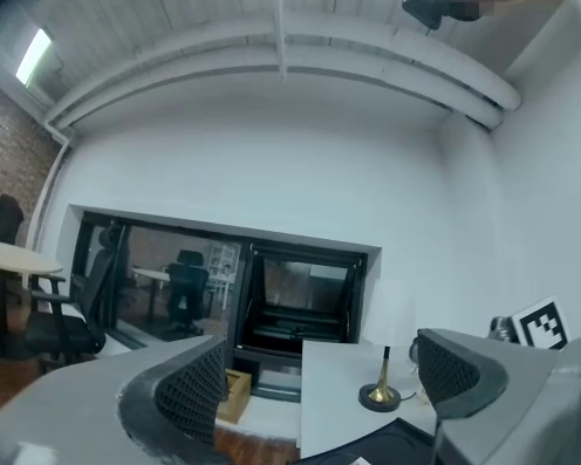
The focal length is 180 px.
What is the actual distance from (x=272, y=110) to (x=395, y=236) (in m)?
1.410

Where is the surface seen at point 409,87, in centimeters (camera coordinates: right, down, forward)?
(72.4, -96.7, 80.3)

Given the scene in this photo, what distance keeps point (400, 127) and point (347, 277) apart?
4.591 ft

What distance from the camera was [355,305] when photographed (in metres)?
1.161

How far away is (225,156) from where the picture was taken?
4.195 feet

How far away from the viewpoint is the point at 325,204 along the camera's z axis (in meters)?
1.100

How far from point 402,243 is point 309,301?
0.863 metres

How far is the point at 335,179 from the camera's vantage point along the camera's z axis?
114.3cm

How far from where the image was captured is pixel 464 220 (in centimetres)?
85.3

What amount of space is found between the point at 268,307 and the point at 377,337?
124.3cm

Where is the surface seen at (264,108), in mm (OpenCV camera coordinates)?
(-258, -1085, 1393)

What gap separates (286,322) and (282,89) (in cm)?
204.2

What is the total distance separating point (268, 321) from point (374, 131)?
1864 millimetres

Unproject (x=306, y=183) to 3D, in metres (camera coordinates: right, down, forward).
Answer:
(0.100, -0.329, 1.153)

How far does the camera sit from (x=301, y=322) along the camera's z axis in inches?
56.40

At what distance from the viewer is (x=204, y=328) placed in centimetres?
130.6

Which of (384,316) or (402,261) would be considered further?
(402,261)

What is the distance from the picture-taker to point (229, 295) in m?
1.320

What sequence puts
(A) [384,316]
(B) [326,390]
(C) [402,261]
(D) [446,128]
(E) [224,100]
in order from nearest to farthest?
(A) [384,316] < (B) [326,390] < (C) [402,261] < (D) [446,128] < (E) [224,100]

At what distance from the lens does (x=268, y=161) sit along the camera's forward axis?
1228 millimetres

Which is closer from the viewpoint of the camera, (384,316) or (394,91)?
(384,316)

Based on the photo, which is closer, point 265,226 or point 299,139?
point 265,226

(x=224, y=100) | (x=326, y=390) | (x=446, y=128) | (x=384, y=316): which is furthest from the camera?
(x=224, y=100)
